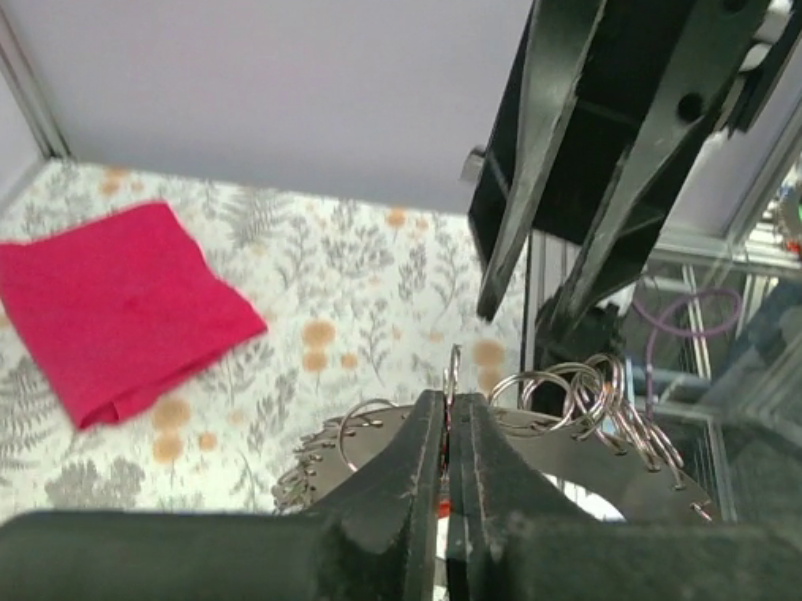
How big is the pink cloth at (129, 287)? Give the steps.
Actual size ≈ 21.9 cm
Opposite edges: (30, 350), (196, 246)
Size in the image = √((196 − 30)² + (350 − 246)²) = 196 px
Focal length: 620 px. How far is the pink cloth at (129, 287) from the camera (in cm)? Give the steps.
Distance from the camera = focal length × actual size / size in the image = 620 × 21.9 / 196 = 69.3 cm
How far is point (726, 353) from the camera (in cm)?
77.6
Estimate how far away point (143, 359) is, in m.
0.662
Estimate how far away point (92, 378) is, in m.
0.642
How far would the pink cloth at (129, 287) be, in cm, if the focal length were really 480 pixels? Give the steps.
Distance from the camera = focal length × actual size / size in the image = 480 × 21.9 / 196 = 53.6 cm
